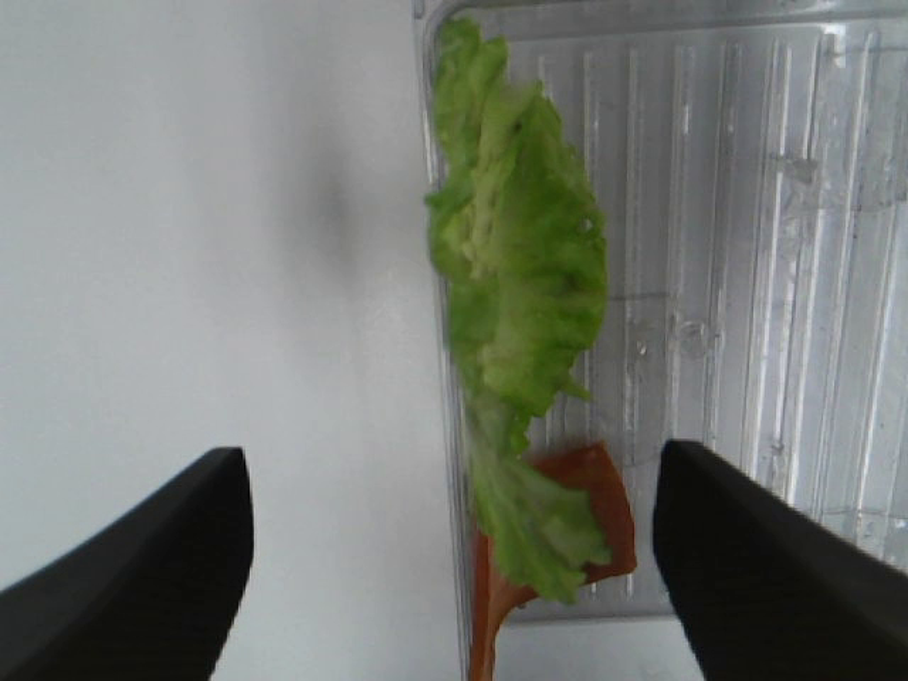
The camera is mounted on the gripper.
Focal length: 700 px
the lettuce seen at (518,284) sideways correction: Right by 2 cm.
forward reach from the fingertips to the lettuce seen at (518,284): 6 cm.
